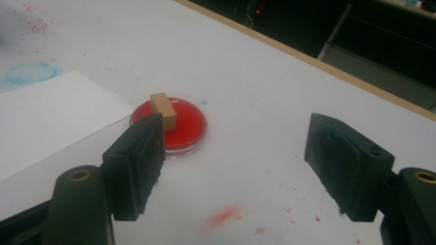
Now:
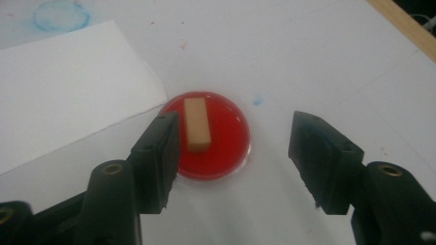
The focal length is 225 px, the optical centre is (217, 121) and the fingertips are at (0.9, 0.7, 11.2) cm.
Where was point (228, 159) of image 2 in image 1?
[193, 133]
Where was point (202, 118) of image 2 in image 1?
[167, 104]
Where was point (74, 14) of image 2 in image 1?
[43, 70]
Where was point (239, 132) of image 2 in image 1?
[197, 119]
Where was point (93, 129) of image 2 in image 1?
[71, 141]
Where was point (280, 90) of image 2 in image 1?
[218, 94]
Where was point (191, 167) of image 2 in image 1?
[167, 141]
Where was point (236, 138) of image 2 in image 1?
[195, 121]
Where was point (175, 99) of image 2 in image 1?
[142, 104]
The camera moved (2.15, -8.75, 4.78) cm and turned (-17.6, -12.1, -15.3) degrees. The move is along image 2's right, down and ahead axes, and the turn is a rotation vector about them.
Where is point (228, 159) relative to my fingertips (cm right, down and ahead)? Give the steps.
In image 1: (193, 133)
Lens distortion: small
Without the rotation = (193, 133) rotated by (17.6, 12.1, 15.3) degrees = (248, 63)
Shift in y = 63 - 159 = -96 px
Pixels from centre = 63 - 121 = -58 px
Depth = (focal length * move down - pixels from centre * move ahead) / shift = (225 * (-8.75) - (-58) * 4.78) / (-96) = (-1968.75 - (-277.24)) / (-96) = -1691.51 / (-96) = 17.6 cm
Right of the camera = (x - centre x) * depth / focal length = (228 - 217) * 17.6 / 225 = 0.9 cm
Down from the camera = (y - centre y) * depth / focal length = (159 - 121) * 17.6 / 225 = 3.0 cm
From the fingertips = (right, down, depth) - fingertips = (0.9, 3.0, 17.6) - (0.9, 0.7, 11.2) = (0.0, 2.3, 6.4) cm
Between the fingers? no
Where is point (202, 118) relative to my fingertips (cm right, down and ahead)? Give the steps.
In image 1: (167, 104)
Lens distortion: small
Without the rotation = (167, 104) rotated by (17.6, 12.1, 15.3) degrees = (229, 25)
Shift in y = 25 - 118 = -93 px
Pixels from centre = 25 - 121 = -96 px
Depth = (focal length * move down - pixels from centre * move ahead) / shift = (225 * (-8.75) - (-96) * 4.78) / (-93) = (-1968.75 - (-458.88)) / (-93) = -1509.87 / (-93) = 16.2 cm
Right of the camera = (x - centre x) * depth / focal length = (202 - 217) * 16.2 / 225 = -1.1 cm
Down from the camera = (y - centre y) * depth / focal length = (118 - 121) * 16.2 / 225 = -0.2 cm
From the fingertips = (right, down, depth) - fingertips = (-1.1, -0.2, 16.2) - (0.9, 0.7, 11.2) = (-2.0, -0.9, 5.0) cm
Between the fingers? no
